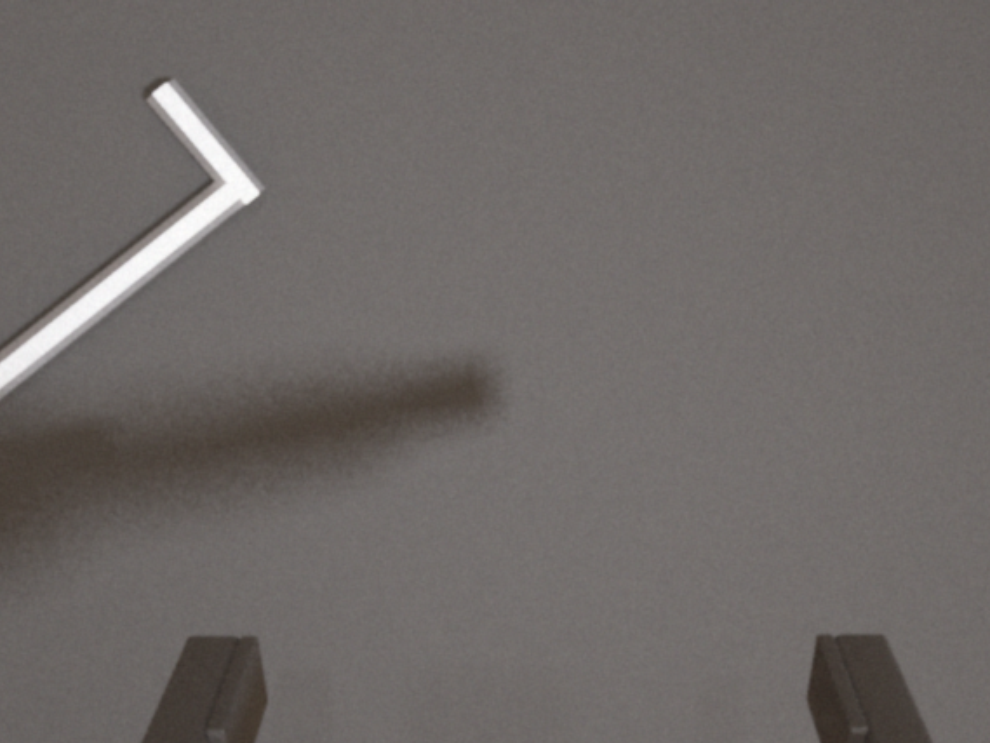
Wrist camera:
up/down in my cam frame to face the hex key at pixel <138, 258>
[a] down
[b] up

[b]

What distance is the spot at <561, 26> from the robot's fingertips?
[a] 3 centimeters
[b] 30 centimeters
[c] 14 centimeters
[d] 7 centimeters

[c]

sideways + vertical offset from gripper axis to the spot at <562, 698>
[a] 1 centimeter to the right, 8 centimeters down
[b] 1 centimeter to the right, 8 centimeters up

[a]

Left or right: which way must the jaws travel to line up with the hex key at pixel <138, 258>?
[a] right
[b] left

[b]

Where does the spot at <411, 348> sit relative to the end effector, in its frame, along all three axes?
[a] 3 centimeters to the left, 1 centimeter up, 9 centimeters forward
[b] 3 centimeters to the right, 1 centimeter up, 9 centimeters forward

[a]

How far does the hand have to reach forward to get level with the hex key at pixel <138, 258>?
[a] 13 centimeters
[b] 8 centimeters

[b]

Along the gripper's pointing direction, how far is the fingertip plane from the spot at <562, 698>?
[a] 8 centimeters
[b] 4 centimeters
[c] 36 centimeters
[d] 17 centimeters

[a]

